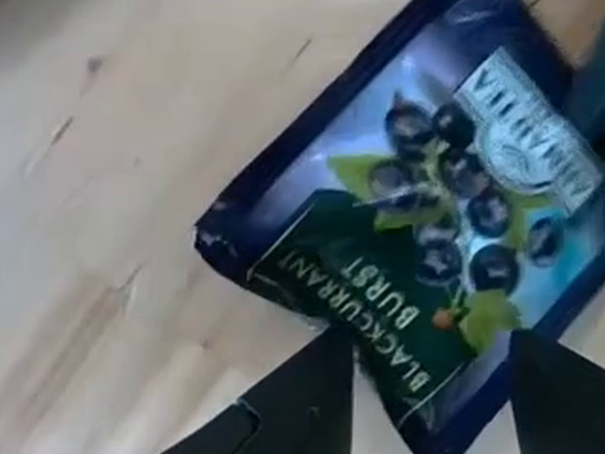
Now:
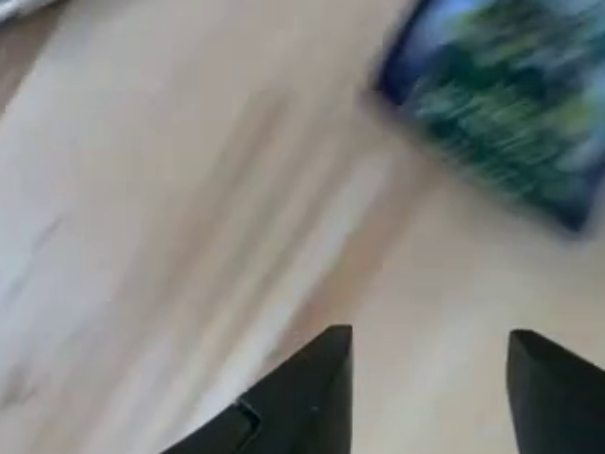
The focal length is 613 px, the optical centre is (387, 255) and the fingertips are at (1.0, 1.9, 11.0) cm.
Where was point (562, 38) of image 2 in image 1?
[501, 209]
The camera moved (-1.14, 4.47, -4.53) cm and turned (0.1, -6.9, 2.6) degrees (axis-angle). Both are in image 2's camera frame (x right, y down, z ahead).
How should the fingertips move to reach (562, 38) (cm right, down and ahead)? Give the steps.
Same point in image 1: (501, 209)
Lens distortion: small
Without the rotation = (501, 209) rotated by (-0.1, 6.9, -2.6) degrees = (577, 202)
Disparity in y = 202 - 38 = 164 px
Pixels from centre = 202 - 255 = -53 px
Depth = (focal length * move down - pixels from centre * move ahead) / disparity = (613 * 4.47 - (-53) * (-4.53)) / 164 = (2740.11 - 240.09) / 164 = 2500.02 / 164 = 15.2 cm
Right of the camera = (x - centre x) * depth / focal length = (562 - 387) * 15.2 / 613 = 4.3 cm
Down from the camera = (y - centre y) * depth / focal length = (38 - 255) * 15.2 / 613 = -5.4 cm
From the fingertips = (right, down, depth) - fingertips = (4.3, -5.4, 15.2) - (1.0, 1.9, 11.0) = (3.3, -7.3, 4.2) cm
If I closed now, would that point be between the fingertips? no
